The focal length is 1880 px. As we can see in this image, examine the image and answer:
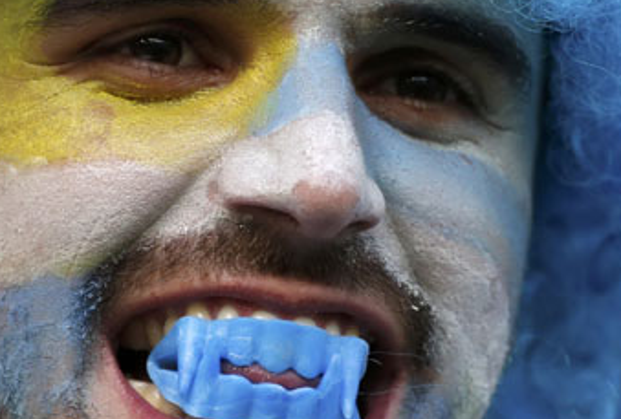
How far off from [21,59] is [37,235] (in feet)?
0.83

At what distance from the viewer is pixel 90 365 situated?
249 cm

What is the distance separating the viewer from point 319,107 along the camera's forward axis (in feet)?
8.16

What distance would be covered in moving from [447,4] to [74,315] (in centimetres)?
67

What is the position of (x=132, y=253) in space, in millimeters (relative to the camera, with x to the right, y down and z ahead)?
(-233, 58, 2496)

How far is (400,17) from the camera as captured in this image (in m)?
2.60

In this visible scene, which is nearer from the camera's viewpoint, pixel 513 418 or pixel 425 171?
pixel 425 171

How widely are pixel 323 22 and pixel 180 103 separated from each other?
0.22 meters

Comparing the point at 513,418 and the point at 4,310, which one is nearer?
the point at 4,310

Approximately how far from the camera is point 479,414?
108 inches

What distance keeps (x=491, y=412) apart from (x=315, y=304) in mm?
1016

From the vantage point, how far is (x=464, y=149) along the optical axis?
274 centimetres

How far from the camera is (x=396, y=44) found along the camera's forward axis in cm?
264

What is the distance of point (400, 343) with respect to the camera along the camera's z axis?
2.60 metres

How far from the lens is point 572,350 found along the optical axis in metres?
3.38

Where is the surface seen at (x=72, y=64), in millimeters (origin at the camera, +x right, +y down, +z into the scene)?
(-324, -198, 2593)

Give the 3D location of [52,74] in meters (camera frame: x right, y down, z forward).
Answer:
(-0.35, -0.18, 2.59)

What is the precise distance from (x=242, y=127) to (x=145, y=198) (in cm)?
16

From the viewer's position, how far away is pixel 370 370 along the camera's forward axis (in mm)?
2608

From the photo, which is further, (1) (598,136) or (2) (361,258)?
(1) (598,136)

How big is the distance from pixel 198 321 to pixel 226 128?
0.26m
